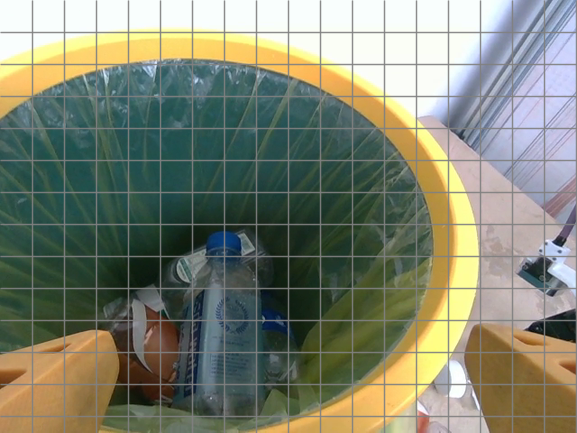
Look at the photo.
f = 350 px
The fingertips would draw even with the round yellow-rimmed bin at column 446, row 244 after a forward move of 84 millimetres.
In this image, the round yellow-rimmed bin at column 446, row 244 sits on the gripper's right.
